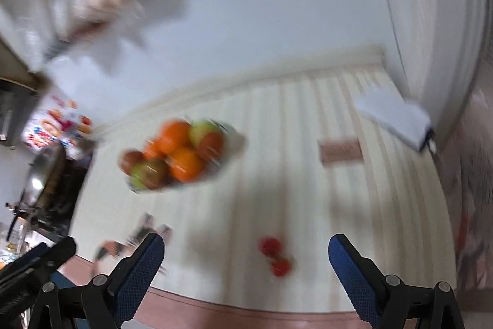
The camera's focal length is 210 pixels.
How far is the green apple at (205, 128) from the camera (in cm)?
40.6
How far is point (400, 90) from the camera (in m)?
0.359
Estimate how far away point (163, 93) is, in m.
0.545
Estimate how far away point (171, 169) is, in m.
0.377
